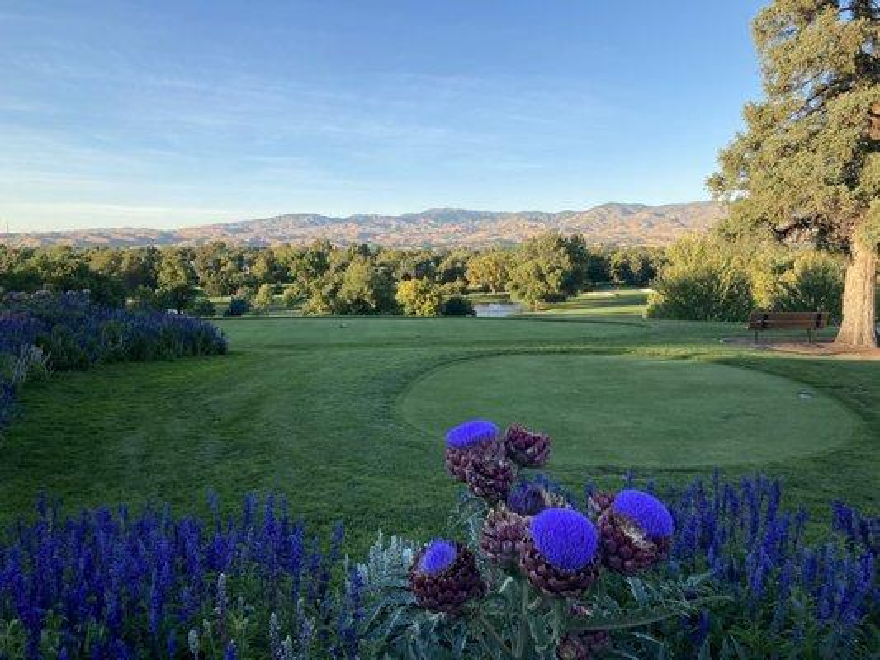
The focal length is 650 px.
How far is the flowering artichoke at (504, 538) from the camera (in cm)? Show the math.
Edge pixels: (508, 507), (494, 561)
Physical size ≈ 15.8 cm
Size in the image = √((508 − 494)² + (561 − 507)²) = 56 px
Depth = focal length × physical size ÷ size in the image = 650 × 15.8 ÷ 56 = 183.4 cm
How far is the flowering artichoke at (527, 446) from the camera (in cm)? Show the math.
Edge pixels: (502, 445), (551, 445)
Physical size ≈ 18.3 cm
Size in the image = 551 − 502 = 49 px
Depth = focal length × physical size ÷ size in the image = 650 × 18.3 ÷ 49 = 242.8 cm
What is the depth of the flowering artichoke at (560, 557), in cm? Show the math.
Edge pixels: (560, 507), (560, 597)
Physical size ≈ 23.3 cm
Size in the image = 597 − 507 = 90 px
Depth = focal length × physical size ÷ size in the image = 650 × 23.3 ÷ 90 = 168.3 cm
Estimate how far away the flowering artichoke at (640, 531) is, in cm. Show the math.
Edge pixels: (631, 488), (631, 575)
Physical size ≈ 24.3 cm
Size in the image = 575 − 488 = 87 px
Depth = focal length × physical size ÷ size in the image = 650 × 24.3 ÷ 87 = 181.6 cm
